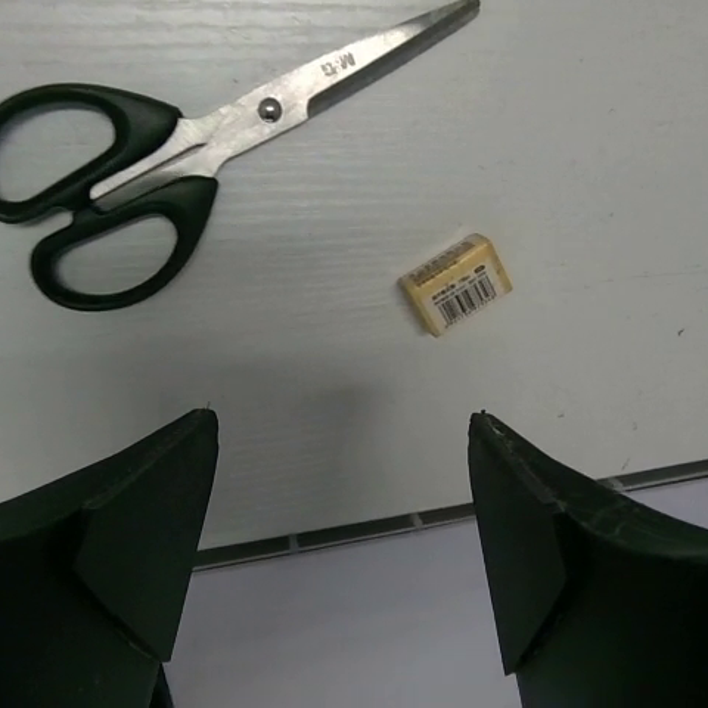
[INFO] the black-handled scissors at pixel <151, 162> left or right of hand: left
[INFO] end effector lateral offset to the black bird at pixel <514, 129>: black bird not found
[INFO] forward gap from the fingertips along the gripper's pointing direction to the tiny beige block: 0.063 metres
